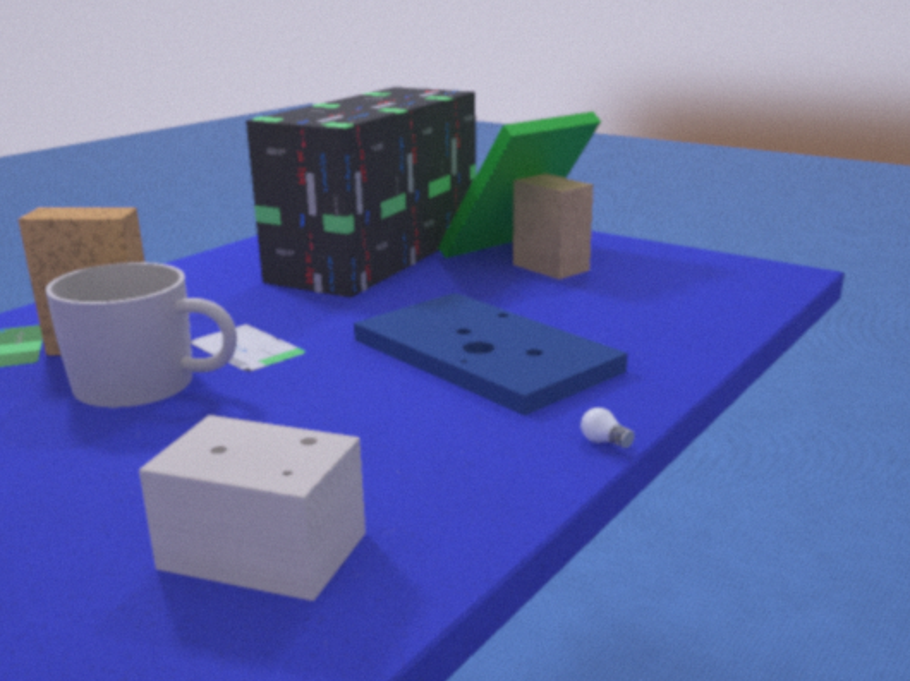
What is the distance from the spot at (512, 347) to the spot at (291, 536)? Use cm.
31 centimetres
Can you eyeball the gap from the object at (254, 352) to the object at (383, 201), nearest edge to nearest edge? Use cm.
10 centimetres
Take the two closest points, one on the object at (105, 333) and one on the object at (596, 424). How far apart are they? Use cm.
24 centimetres
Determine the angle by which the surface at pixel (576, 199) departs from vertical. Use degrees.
0 degrees
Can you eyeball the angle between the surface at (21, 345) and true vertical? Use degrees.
90 degrees
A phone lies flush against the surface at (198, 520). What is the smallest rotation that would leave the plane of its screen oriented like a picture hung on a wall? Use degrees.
0 degrees
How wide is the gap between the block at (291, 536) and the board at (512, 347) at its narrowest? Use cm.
17 centimetres
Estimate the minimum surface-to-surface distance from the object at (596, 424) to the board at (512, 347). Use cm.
5 centimetres
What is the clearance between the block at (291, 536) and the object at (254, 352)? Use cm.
19 centimetres
